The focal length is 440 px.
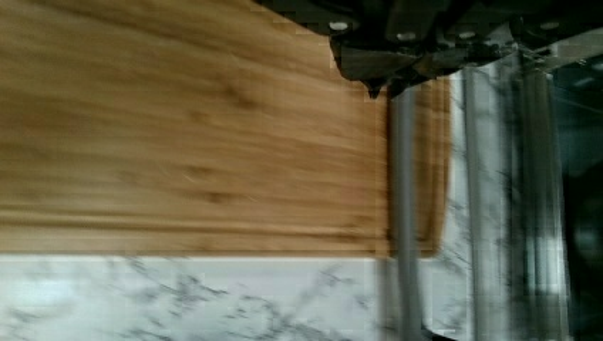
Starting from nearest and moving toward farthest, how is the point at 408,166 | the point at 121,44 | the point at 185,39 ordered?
the point at 121,44 → the point at 185,39 → the point at 408,166

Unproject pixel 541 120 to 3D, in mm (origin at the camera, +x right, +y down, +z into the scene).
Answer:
(238, -47, 449)

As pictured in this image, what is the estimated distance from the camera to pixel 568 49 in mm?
428

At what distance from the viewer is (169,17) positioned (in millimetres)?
277

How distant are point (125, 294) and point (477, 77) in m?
0.394

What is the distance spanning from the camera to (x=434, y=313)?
1.275ft

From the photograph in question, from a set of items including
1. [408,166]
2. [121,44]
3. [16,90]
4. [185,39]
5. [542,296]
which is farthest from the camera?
[542,296]

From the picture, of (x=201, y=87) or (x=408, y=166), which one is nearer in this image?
(x=201, y=87)

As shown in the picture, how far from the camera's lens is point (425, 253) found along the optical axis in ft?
1.194

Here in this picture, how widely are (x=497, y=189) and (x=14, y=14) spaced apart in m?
0.436

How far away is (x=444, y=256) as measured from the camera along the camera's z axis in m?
0.406

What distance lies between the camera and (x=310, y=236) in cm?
30.8

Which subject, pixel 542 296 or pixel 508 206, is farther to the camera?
pixel 508 206

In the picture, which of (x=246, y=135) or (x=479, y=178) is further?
(x=479, y=178)

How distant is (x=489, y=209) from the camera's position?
1.487 feet

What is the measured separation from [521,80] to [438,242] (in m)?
0.217

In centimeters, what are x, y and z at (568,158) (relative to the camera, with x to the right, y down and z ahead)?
(27.9, -0.8, 47.2)

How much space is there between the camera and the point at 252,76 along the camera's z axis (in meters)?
0.302

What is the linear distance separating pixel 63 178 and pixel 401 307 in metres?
0.241

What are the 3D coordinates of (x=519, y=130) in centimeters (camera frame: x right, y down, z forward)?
(22.8, -3.9, 47.5)

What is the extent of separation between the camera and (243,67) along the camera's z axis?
0.300 m

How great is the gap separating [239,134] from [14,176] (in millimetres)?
126

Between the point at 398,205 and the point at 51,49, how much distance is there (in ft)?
0.821
